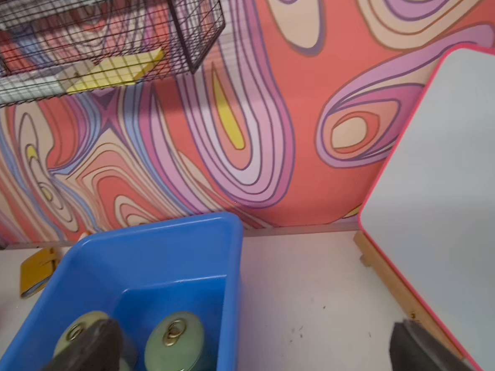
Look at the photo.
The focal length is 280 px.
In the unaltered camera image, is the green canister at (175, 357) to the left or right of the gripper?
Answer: left
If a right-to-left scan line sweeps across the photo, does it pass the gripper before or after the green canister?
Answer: before
